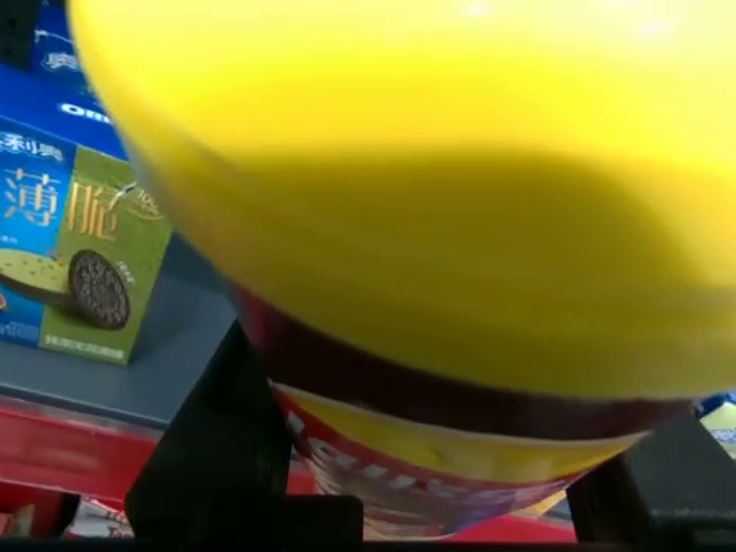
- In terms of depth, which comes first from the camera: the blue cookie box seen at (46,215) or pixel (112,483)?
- The nearer one is the blue cookie box seen at (46,215).
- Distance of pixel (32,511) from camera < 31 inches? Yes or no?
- Yes.
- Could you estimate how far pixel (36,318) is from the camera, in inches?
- It's about 9.8 inches away.
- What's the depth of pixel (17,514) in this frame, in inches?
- Maybe 18.5 inches.
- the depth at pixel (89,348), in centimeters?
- Close to 26.5 centimeters.
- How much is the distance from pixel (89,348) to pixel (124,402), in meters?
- Straight line: 0.034 meters.
